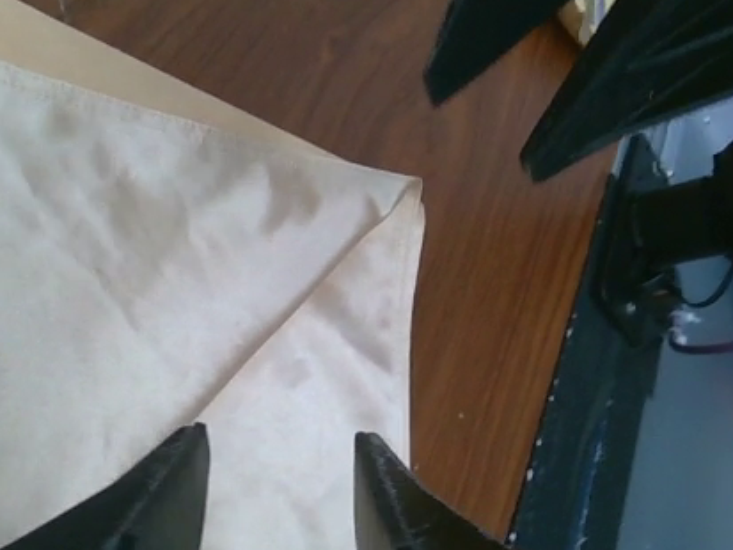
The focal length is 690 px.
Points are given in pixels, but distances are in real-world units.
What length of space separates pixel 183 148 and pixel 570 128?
0.150 meters

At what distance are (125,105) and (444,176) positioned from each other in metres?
0.206

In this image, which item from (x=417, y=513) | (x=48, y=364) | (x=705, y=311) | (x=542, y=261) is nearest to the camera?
(x=417, y=513)

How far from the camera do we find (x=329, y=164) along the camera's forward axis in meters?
0.327

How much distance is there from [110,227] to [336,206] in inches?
4.27

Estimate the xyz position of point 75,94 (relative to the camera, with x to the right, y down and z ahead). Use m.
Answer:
(-0.105, -0.065, 0.246)

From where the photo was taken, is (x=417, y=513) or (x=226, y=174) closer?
(x=417, y=513)

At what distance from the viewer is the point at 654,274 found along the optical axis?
1.895ft

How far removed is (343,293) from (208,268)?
2.86 inches

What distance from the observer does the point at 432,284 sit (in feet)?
1.268

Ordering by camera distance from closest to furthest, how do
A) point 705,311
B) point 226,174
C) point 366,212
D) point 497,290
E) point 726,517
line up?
point 226,174 < point 366,212 < point 497,290 < point 726,517 < point 705,311

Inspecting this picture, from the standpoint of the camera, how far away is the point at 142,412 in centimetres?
24.0

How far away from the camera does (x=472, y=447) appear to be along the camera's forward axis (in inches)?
15.13

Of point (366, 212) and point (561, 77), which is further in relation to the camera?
point (561, 77)

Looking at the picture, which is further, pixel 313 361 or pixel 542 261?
pixel 542 261

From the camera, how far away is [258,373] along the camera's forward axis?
28.2 cm

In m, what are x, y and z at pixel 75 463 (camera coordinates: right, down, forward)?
(-0.096, 0.062, 0.218)

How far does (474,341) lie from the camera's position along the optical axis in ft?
1.331

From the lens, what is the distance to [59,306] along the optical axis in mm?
226

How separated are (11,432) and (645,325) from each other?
0.486 meters

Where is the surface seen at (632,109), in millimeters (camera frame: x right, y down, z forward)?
(78, -49, 214)

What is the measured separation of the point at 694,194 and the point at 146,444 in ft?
1.526

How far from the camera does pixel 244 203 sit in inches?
11.61
